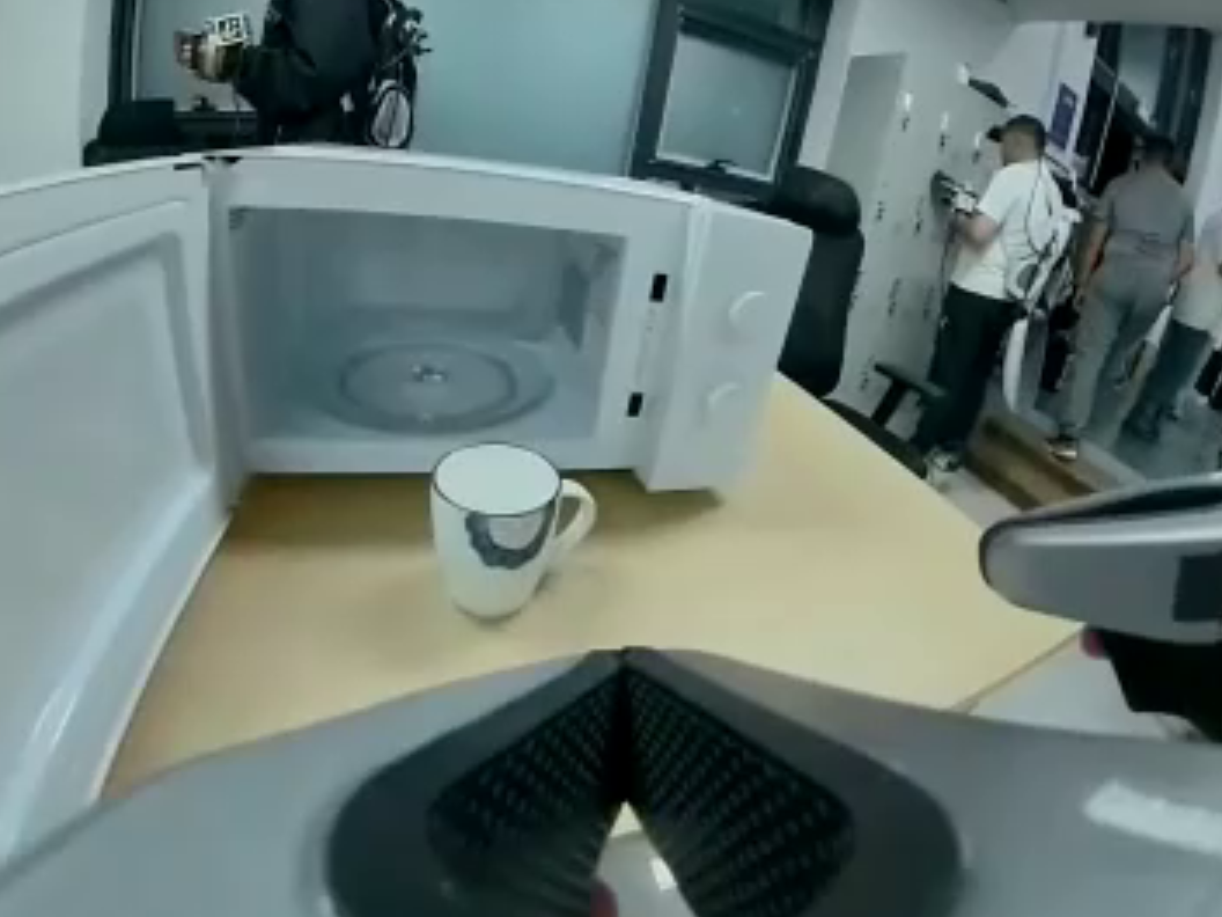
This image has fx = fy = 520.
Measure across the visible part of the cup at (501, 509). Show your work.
Physical span ≈ 9.7 cm
Edge pixels: (444, 578), (547, 456)
Span in the image = √((547 - 444)² + (578 - 456)²) = 160 px
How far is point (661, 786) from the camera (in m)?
0.091
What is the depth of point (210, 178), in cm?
25.9
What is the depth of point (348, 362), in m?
0.484
